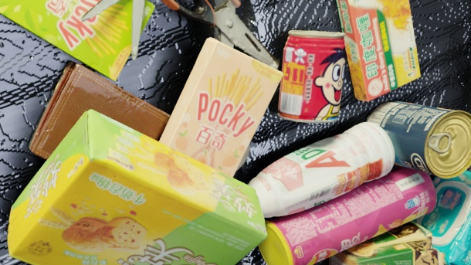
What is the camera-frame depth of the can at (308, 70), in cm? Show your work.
Opposite edges: (312, 30), (312, 122)
Actual size parallel to the image plane ≈ 10.0 cm
Apparent size = 122 − 30 = 92 px
Focal length ≈ 710 px
Distance from the camera = focal length × actual size ÷ apparent size = 710 × 10.0 ÷ 92 = 77.2 cm
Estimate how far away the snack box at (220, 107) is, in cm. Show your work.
Opposite edges: (246, 54), (195, 160)
Actual size parallel to the image plane ≈ 12.0 cm
Apparent size = √((246 − 195)² + (160 − 54)²) = 118 px
Distance from the camera = focal length × actual size ÷ apparent size = 710 × 12.0 ÷ 118 = 72.2 cm
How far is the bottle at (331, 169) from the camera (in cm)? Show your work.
Opposite edges: (257, 199), (392, 141)
Actual size parallel to the image plane ≈ 16.7 cm
Apparent size = √((392 − 257)² + (199 − 141)²) = 147 px
Distance from the camera = focal length × actual size ÷ apparent size = 710 × 16.7 ÷ 147 = 80.7 cm
